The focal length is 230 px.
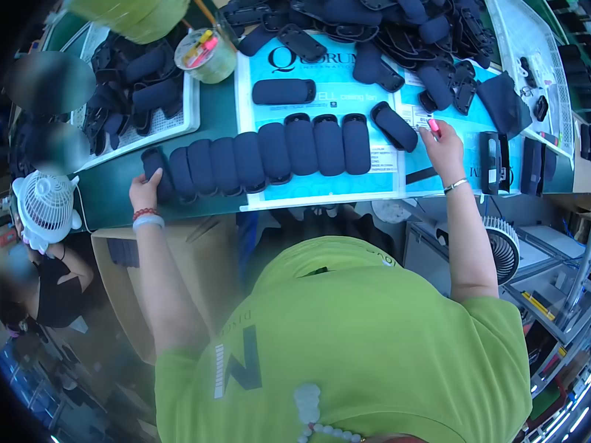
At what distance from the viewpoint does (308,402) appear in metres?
0.125

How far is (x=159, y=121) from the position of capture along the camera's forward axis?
40.5 cm

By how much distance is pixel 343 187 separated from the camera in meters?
0.456

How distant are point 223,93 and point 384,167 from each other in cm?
37.4

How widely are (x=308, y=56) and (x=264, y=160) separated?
0.238 m

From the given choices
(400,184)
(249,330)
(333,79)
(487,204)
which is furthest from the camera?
(487,204)

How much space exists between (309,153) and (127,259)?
24.29 inches

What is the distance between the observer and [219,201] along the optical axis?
0.463 m

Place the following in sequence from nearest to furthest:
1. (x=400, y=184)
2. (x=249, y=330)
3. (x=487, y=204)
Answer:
(x=249, y=330), (x=400, y=184), (x=487, y=204)

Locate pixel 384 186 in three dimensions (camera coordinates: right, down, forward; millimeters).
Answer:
(189, -76, 452)

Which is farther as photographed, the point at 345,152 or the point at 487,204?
the point at 487,204

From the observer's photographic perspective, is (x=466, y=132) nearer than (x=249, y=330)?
No

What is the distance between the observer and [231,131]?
42.4 cm

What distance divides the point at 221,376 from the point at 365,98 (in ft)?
1.650

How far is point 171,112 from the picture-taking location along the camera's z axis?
14.48 inches

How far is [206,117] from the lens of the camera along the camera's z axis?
40.9cm

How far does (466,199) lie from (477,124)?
11.09 inches

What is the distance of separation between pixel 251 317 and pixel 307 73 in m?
0.437

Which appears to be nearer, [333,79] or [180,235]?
[333,79]

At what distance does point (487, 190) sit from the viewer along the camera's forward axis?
0.399m

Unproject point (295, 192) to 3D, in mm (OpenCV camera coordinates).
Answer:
(0, -59, 465)

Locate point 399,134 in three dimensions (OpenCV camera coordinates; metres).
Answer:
(0.207, -0.176, 0.398)

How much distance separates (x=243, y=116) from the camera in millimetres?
414
